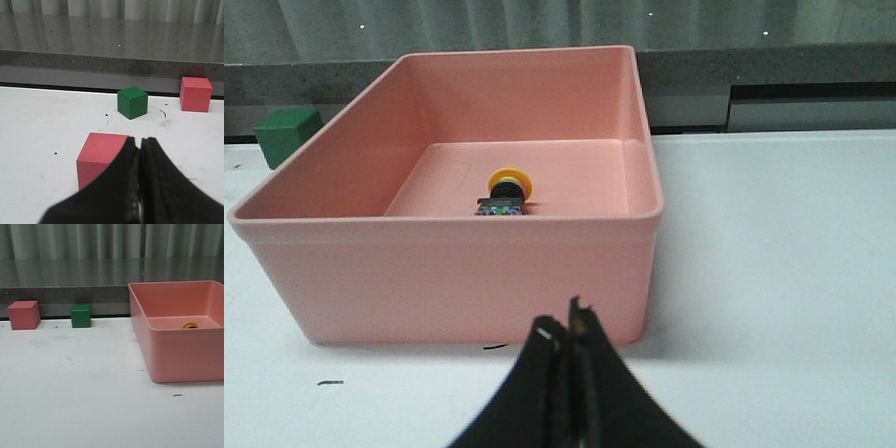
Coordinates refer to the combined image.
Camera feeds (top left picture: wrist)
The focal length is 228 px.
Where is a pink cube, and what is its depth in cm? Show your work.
Position in the image: (98, 154)
Edges: (78, 184), (109, 134)
Size in pixels = sqrt((109 - 78)^2 + (184 - 134)^2) = 59 px
Physical size ≈ 7.5 cm
Depth = focal length * physical size / size in pixels = 228 * 7.5 / 59 = 29.0 cm
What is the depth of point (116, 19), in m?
1.06
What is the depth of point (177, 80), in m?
0.56
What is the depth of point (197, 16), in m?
1.07
